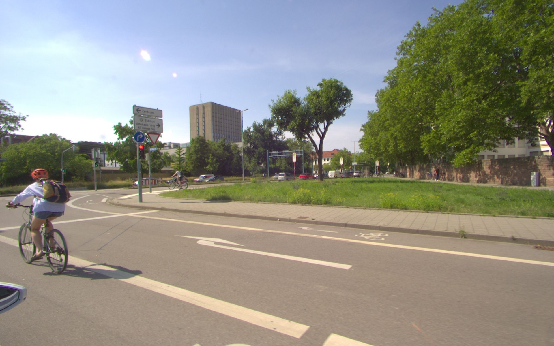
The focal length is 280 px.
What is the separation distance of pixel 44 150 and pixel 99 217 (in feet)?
135

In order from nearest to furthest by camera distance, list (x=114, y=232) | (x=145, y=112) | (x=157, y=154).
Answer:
1. (x=114, y=232)
2. (x=145, y=112)
3. (x=157, y=154)

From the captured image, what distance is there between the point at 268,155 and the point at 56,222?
74.1 metres

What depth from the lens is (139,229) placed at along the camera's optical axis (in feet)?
27.3

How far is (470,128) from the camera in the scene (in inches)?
953

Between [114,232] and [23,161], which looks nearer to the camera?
[114,232]

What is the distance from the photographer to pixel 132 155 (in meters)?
55.1

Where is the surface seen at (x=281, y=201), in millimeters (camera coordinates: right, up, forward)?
(197, -1045, 13563)

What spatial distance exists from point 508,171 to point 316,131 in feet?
58.8

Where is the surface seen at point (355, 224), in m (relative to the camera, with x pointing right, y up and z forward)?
(2.37, -1.35, 8.59)

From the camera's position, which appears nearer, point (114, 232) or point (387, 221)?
point (114, 232)

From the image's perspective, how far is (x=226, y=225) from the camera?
9.20m

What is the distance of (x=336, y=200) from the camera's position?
13.0 meters

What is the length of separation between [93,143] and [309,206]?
266 feet

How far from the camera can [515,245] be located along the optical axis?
256 inches

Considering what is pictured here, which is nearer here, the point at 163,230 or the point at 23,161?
the point at 163,230

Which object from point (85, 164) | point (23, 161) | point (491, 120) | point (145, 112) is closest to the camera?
point (145, 112)

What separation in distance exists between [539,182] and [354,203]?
20.3 metres

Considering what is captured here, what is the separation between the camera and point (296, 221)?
9.62 m

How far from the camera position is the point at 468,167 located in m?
31.4

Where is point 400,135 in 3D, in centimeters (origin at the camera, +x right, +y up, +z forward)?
(1641, 554, 3791)

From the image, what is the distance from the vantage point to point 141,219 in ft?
34.0

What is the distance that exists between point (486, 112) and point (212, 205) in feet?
98.4
